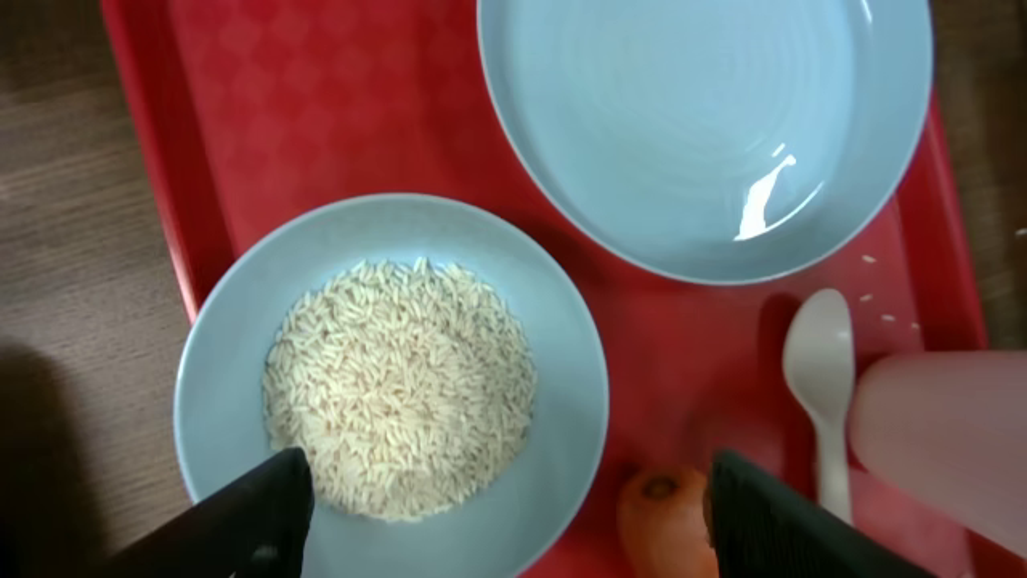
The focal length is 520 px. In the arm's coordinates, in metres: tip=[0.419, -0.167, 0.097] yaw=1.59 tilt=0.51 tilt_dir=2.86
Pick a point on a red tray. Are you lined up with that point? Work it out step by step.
Red tray: at (308, 101)
Spot straight below the gripper: (468, 395)
Error right in the picture ≈ -0.058 m
Error up in the picture ≈ 0.103 m
Picture right, in the arm's axes = (cos(yaw), sin(yaw)) = (cos(1.59), sin(1.59)) = (-0.019, 1.000)
Picture up, in the arm's axes = (-sin(yaw), cos(yaw)) = (-1.000, -0.019)
Move = error right × picture right + error up × picture up = -0.058 × (-0.019, 1.000) + 0.103 × (-1.000, -0.019) = (-0.102, -0.060) m
New position = tip + move = (0.419, -0.167) + (-0.102, -0.060) = (0.317, -0.227) m
Length of the move = √((-0.102)² + (-0.060)²) = 0.118 m
Lined up (within 0.02 m)? 0.118 ≥ 0.02, so no
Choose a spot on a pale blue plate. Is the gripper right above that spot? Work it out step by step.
Pale blue plate: at (487, 538)
Spot straight below the gripper: (468, 395)
Error right in the picture ≈ 0.005 m
Error up in the picture ≈ -0.042 m
Picture right, in the arm's axes = (cos(yaw), sin(yaw)) = (cos(1.59), sin(1.59)) = (-0.019, 1.000)
Picture up, in the arm's axes = (-sin(yaw), cos(yaw)) = (-1.000, -0.019)
Move = error right × picture right + error up × picture up = 0.005 × (-0.019, 1.000) + (-0.042) × (-1.000, -0.019) = (0.042, 0.006) m
New position = tip + move = (0.419, -0.167) + (0.042, 0.006) = (0.461, -0.161) m
Length of the move = √(0.042² + 0.006²) = 0.042 m
Lined up (within 0.02 m)? 0.042 ≥ 0.02, so no
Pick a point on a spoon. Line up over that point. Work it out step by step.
Spoon: at (819, 344)
Spot straight below the gripper: (468, 395)
Error right in the picture ≈ 0.142 m
Error up in the picture ≈ 0.017 m
Picture right, in the arm's axes = (cos(yaw), sin(yaw)) = (cos(1.59), sin(1.59)) = (-0.019, 1.000)
Picture up, in the arm's axes = (-sin(yaw), cos(yaw)) = (-1.000, -0.019)
Move = error right × picture right + error up × picture up = 0.142 × (-0.019, 1.000) + 0.017 × (-1.000, -0.019) = (-0.020, 0.142) m
New position = tip + move = (0.419, -0.167) + (-0.020, 0.142) = (0.399, -0.025) m
Length of the move = √((-0.020)² + 0.142²) = 0.143 m
Already lined up (within 0.02 m)? 0.143 ≥ 0.02, so no
